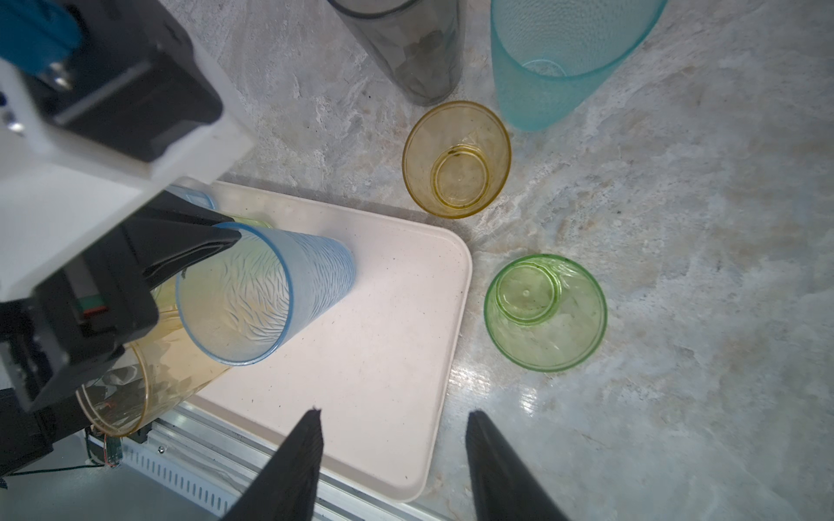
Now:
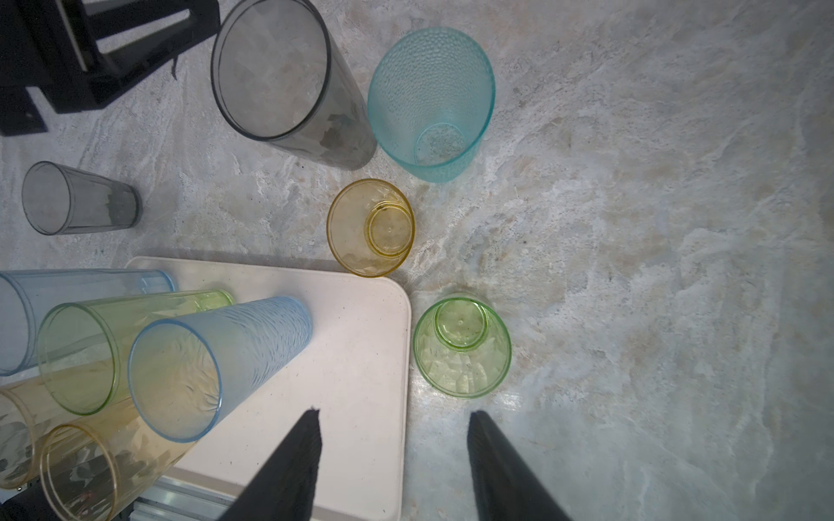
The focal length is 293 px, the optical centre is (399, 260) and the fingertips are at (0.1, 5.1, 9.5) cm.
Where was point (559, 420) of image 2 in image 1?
[622, 418]
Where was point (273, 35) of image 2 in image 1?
out of view
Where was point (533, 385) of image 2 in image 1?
[598, 375]
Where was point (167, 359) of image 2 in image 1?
[213, 280]
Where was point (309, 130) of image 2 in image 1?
[408, 22]
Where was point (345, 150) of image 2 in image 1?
[430, 71]
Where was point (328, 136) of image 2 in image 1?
[422, 43]
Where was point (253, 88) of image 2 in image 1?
out of view
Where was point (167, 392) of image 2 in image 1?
[210, 313]
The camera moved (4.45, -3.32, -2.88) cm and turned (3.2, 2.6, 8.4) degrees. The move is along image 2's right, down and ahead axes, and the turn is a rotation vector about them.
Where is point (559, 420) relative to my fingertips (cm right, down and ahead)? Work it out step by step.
Same point in image 1: (622, 418)
Lens distortion: small
Without the rotation = (622, 418) rotated by (-3.2, -2.6, -8.4) degrees = (629, 400)
Disparity in x = 629 - 559 = 70 px
Pixels from centre = 629 - 399 = 230 px
Depth = (focal length × move right - pixels from centre × move ahead) / disparity = (293 × 4.45 - 230 × (-2.88)) / 70 = (1303.85 - (-662.4)) / 70 = 1966.25 / 70 = 28.1 cm
Right of the camera ≈ 15.5 cm
Down from the camera ≈ 14.4 cm
Offset = (right, down, depth) - fingertips = (15.5, 14.4, 28.1) - (0.1, 5.1, 9.5) = (15.4, 9.3, 18.6) cm
Between the fingers? no
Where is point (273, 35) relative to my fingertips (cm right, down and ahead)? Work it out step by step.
Same point in image 1: out of view, so can't triangulate
Depth by eye ≈ 20.3 cm
Right of the camera ≈ -8.7 cm
Down from the camera ≈ -14.6 cm
Offset = (right, down, depth) - fingertips = (-8.7, -14.6, 20.3) - (0.1, 5.1, 9.5) = (-8.8, -19.7, 10.8) cm
Between the fingers? no
